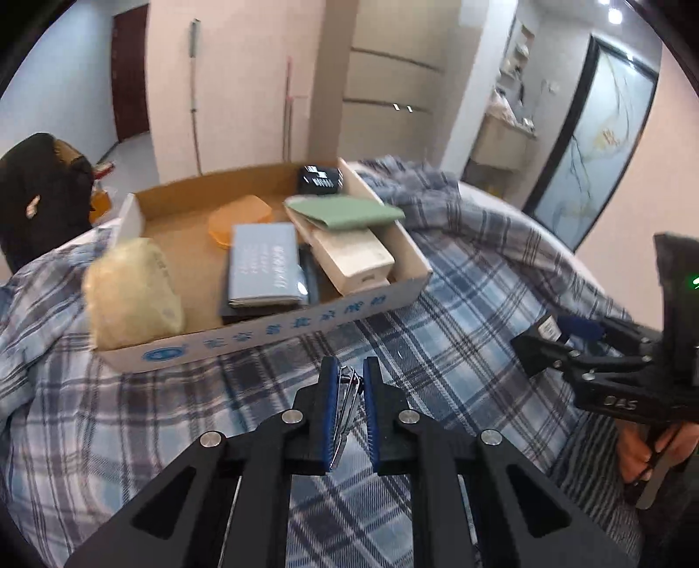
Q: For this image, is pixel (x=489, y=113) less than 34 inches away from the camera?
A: nope
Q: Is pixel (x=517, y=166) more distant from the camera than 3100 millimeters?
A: nope
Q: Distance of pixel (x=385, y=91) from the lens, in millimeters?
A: 947 millimeters
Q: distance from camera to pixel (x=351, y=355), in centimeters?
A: 18.0 centimeters
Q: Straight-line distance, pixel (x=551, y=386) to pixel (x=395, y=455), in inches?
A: 8.2 inches
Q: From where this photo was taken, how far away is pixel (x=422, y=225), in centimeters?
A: 27.7 centimeters
